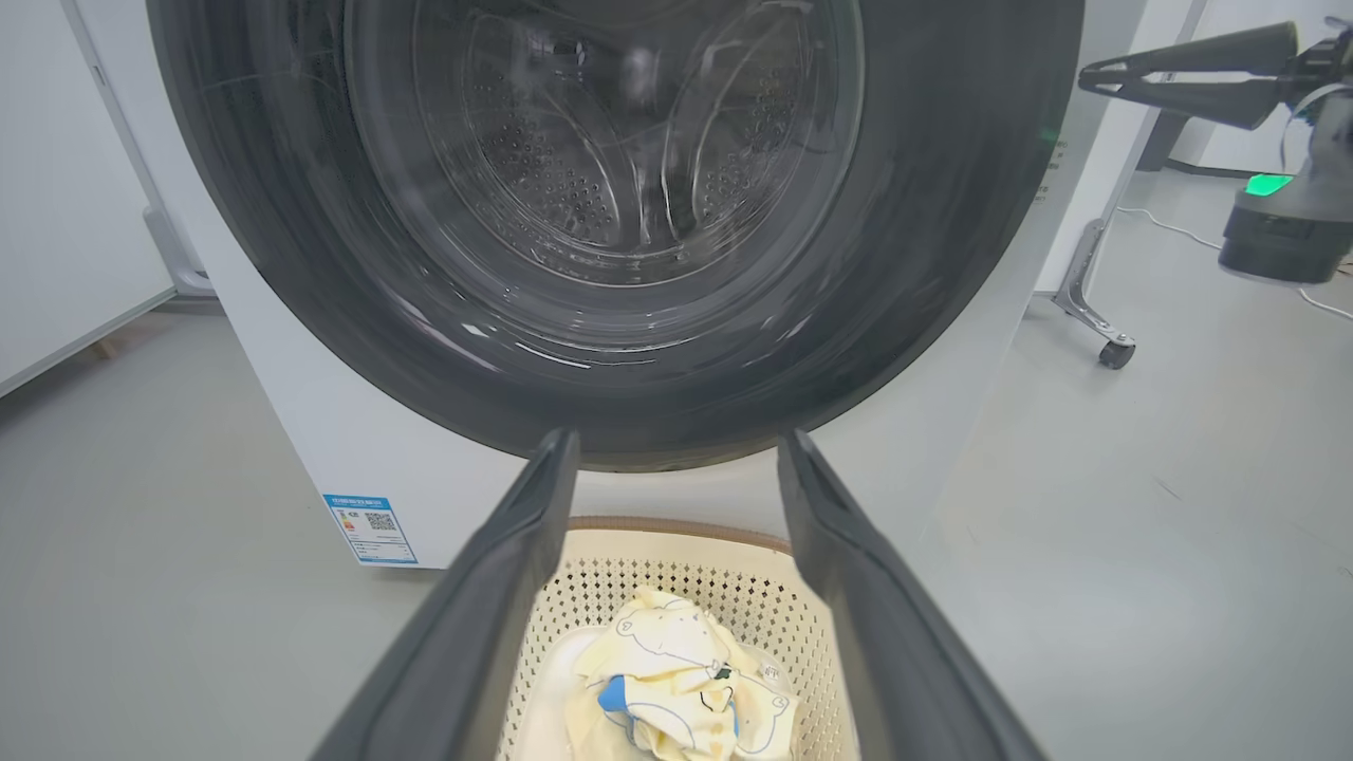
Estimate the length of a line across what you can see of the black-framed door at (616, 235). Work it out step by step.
Real span ≈ 45.5 cm
Opposite edges: (234, 235), (1014, 235)
Span in the image = 1014 − 234 = 780 px
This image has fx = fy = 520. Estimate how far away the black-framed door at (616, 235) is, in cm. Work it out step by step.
Depth = focal length × real span / span in the image = 520 × 45.5 / 780 = 30.3 cm
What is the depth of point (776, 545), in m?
0.44
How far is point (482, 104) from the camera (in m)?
0.33
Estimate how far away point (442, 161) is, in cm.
34.1
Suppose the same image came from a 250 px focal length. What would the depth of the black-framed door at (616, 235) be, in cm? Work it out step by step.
Depth = focal length × real span / span in the image = 250 × 45.5 / 780 = 14.6 cm
